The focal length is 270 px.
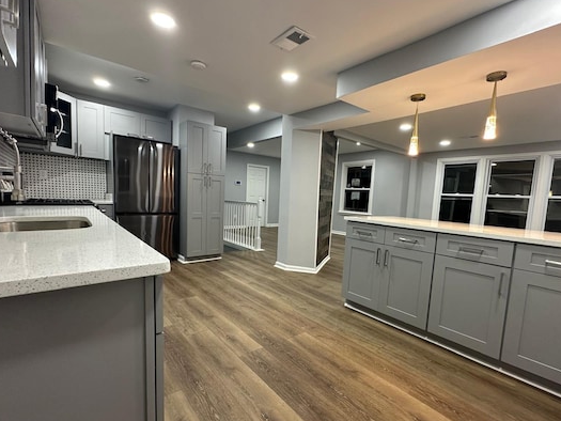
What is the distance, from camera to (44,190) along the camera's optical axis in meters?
3.92

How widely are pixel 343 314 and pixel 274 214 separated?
21.8 ft

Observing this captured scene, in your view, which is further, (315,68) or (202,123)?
(202,123)

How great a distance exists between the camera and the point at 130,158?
3988mm

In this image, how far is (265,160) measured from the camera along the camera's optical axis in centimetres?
892

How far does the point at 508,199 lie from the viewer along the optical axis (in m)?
5.37

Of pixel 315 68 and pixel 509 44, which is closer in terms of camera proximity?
pixel 509 44

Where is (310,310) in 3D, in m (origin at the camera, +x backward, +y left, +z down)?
(-2.73, -0.32, 1.05)

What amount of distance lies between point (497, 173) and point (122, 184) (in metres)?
7.04

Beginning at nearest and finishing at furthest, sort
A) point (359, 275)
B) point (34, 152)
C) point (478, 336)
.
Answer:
1. point (478, 336)
2. point (359, 275)
3. point (34, 152)

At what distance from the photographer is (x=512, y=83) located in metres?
2.06

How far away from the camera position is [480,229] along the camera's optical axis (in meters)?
2.10

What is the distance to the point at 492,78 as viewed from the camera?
6.54 ft

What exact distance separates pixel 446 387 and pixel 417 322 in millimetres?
597

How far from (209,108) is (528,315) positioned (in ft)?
15.2

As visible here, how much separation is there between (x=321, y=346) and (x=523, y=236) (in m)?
1.61

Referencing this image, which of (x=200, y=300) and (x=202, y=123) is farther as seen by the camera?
(x=202, y=123)

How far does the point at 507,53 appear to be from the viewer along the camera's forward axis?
5.53 feet

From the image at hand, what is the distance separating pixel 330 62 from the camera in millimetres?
2391

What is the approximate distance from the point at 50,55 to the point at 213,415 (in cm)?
367

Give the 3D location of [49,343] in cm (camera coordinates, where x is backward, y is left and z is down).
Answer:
(-72, 60, 35)

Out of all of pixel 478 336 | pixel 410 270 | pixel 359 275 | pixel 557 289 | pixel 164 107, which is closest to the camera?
pixel 557 289

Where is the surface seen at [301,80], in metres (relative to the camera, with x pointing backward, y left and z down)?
(-2.81, -0.23, -1.31)
